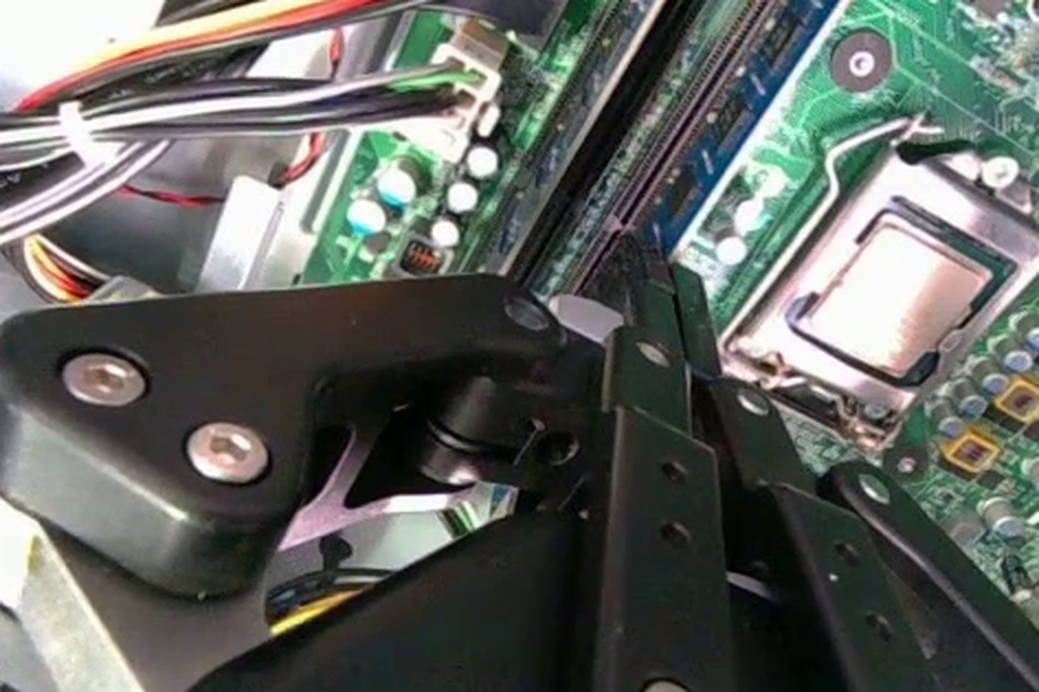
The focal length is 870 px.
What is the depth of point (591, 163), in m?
0.181
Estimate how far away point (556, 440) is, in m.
0.117
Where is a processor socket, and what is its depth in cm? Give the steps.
Pixel: (895, 293)
Edge pixels: (795, 400), (980, 189)
Size in the image = sqrt((980 - 795)^2 + (400 - 189)^2) = 281 px
Real size: about 6.3 cm
Distance from the camera = focal length * real size / size in the image = 870 * 6.3 / 281 = 19.5 cm
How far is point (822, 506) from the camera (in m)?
0.103
